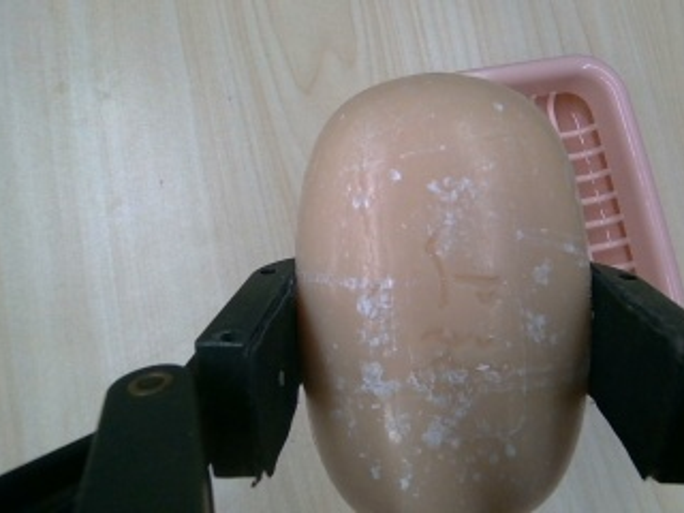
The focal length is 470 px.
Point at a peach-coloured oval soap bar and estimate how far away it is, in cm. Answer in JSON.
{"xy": [443, 272], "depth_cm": 6.9}
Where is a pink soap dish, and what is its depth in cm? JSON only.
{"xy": [573, 86], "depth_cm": 18.2}
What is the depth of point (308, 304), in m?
0.08
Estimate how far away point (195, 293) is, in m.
0.18
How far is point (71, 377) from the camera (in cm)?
17.7
